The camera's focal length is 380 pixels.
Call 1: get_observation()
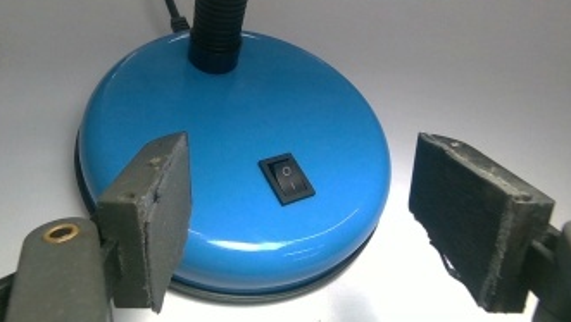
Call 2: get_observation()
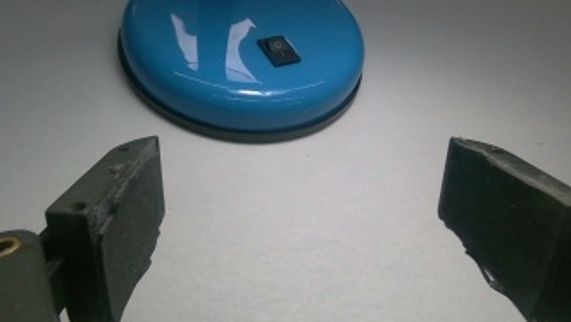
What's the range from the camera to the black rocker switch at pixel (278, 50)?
Approximately 18.8cm.

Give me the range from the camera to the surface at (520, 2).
Approximately 33.1cm.

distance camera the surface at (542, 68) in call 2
Approximately 27.3cm.

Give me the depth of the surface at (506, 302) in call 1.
Approximately 7.9cm.

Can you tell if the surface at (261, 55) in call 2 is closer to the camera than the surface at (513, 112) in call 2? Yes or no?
Yes.

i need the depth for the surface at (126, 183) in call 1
Approximately 7.4cm.

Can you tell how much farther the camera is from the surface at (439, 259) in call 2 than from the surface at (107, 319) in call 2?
Approximately 9.7cm.

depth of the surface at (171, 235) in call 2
Approximately 14.7cm.

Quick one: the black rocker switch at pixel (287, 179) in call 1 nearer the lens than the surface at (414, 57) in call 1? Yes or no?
Yes.

